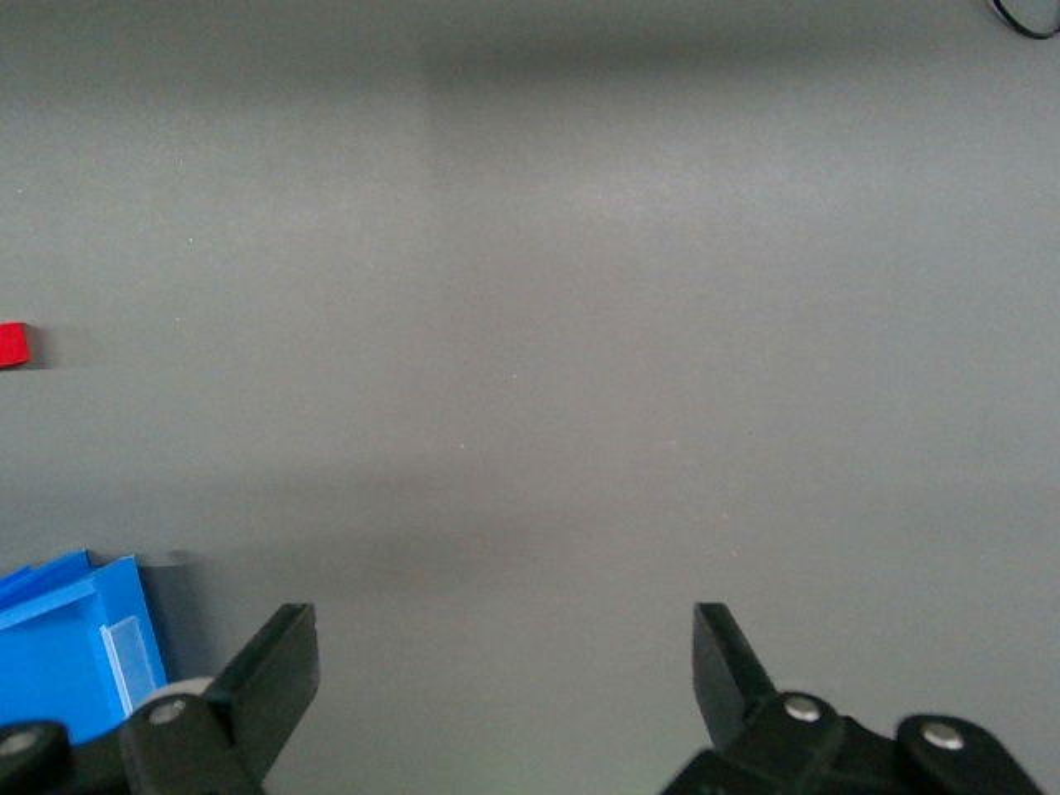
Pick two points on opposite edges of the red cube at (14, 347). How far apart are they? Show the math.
True size: about 3.6 cm
Opposite edges: (14, 323), (14, 365)
Size in the image = 365 - 323 = 42 px
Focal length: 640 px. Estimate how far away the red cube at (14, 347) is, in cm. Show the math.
Depth = focal length * true size / size in the image = 640 * 3.6 / 42 = 54.9 cm
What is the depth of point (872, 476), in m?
0.578
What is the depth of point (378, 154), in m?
0.532
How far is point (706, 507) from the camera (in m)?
0.585
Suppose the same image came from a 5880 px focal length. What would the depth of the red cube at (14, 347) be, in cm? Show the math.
Depth = focal length * true size / size in the image = 5880 * 3.6 / 42 = 504.0 cm
